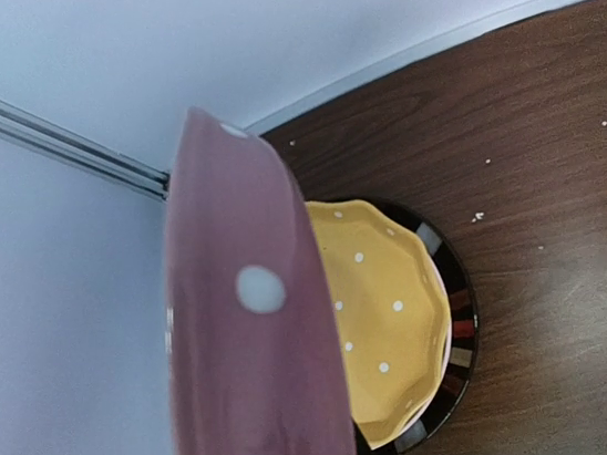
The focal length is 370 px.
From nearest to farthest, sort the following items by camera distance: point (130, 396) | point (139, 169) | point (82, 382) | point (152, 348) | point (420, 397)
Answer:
1. point (420, 397)
2. point (82, 382)
3. point (130, 396)
4. point (152, 348)
5. point (139, 169)

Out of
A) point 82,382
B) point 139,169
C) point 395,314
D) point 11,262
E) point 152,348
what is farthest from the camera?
point 139,169

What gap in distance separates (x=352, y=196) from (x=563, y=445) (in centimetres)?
27.7

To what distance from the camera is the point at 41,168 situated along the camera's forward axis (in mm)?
390

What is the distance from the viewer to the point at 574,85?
9.83 inches

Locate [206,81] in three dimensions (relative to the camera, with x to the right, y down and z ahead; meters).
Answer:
(-0.107, -0.163, 0.384)

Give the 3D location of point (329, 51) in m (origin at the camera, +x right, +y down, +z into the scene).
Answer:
(0.028, -0.186, 0.365)

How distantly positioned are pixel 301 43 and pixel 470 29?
0.176 metres

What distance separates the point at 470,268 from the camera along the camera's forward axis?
26.9cm

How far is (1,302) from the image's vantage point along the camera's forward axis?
0.299 meters

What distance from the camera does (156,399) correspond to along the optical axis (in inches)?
16.31

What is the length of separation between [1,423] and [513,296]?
47.7 centimetres

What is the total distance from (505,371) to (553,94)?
231 millimetres

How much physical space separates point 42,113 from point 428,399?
50.2 centimetres

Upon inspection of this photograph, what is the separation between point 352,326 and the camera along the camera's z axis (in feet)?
0.881

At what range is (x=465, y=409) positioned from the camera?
239 millimetres

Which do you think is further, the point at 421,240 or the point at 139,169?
the point at 139,169

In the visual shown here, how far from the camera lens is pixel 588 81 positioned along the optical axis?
0.797 feet

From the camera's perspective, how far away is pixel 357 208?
0.888 feet

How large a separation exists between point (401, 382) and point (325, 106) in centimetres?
28.8

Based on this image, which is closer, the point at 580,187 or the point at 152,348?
the point at 580,187

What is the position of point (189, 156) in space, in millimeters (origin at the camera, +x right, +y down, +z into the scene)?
(-22, -14, 69)

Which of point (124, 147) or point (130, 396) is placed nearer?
point (130, 396)
